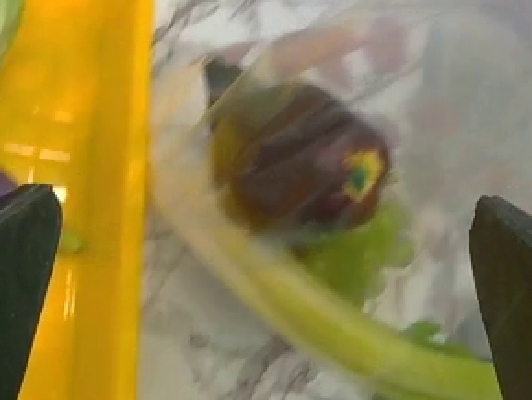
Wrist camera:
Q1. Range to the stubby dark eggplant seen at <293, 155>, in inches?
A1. 12.8 in

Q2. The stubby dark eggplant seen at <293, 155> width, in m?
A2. 0.087 m

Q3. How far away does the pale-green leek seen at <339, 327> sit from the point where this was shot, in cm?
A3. 32.4 cm

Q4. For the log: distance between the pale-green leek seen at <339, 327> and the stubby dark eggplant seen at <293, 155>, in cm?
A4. 8.0 cm

